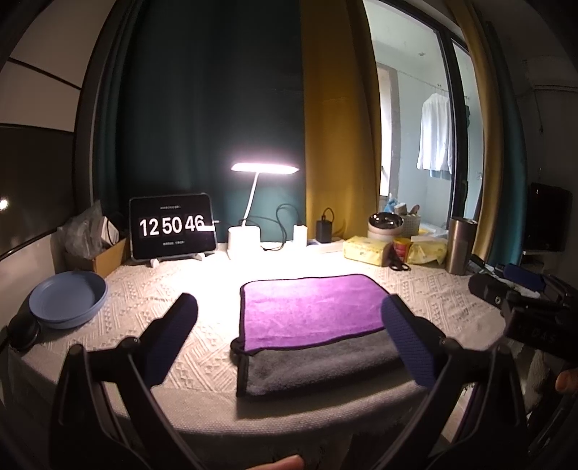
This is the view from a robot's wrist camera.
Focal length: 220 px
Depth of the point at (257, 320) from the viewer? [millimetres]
Close to 344 millimetres.
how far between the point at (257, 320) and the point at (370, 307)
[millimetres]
It's about 209 millimetres.
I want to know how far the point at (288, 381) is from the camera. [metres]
Estimated at 0.205 metres.
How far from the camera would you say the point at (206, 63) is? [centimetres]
Maybe 50.1 centimetres.
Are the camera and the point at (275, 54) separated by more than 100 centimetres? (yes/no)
No
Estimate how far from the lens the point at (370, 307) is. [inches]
About 15.0 inches from the camera.
